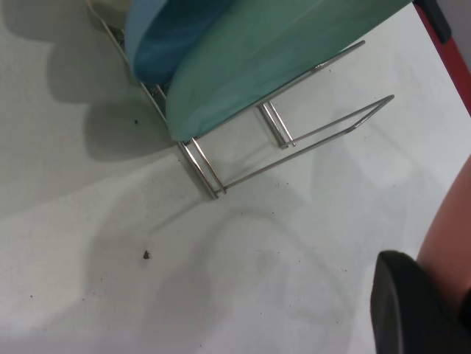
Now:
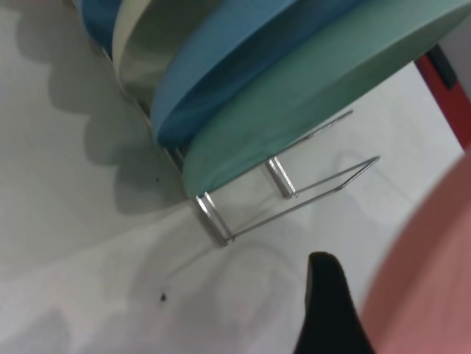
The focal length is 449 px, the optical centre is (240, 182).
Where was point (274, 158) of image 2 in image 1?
[269, 102]
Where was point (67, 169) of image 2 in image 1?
[26, 106]
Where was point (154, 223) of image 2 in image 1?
[134, 172]
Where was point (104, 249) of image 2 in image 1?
[74, 201]
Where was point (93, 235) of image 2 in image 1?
[61, 184]
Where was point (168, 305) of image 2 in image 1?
[151, 264]
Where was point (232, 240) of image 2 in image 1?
[224, 191]
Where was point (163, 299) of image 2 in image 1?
[145, 257]
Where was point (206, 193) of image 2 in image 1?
[193, 139]
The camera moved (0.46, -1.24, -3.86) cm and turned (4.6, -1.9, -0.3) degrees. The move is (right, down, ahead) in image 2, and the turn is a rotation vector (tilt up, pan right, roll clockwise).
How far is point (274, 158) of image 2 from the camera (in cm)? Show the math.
Match in image 1: (269, 102)
Lens distortion: small
Corrected for the turn = (269, 102) rotated by (-4.6, 1.9, 0.3) degrees = (284, 139)
Shift in y = 139 − 158 = -19 px
Pixels from centre = 139 − 182 = -43 px
Depth = (focal length × move down − pixels from centre × move ahead) ÷ shift = (449 × (-1.24) − (-43) × (-3.86)) ÷ (-19) = (-556.76 − 165.98) ÷ (-19) = -722.74 ÷ (-19) = 38.0 cm
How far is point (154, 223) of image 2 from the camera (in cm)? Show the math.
Match in image 1: (134, 172)
Lens distortion: small
Corrected for the turn = (134, 172) rotated by (-4.6, 1.9, 0.3) degrees = (149, 208)
Shift in y = 208 − 223 = -15 px
Pixels from centre = 208 − 182 = 26 px
Depth = (focal length × move down − pixels from centre × move ahead) ÷ shift = (449 × (-1.24) − 26 × (-3.86)) ÷ (-15) = (-556.76 − (-100.36)) ÷ (-15) = -456.4 ÷ (-15) = 30.4 cm
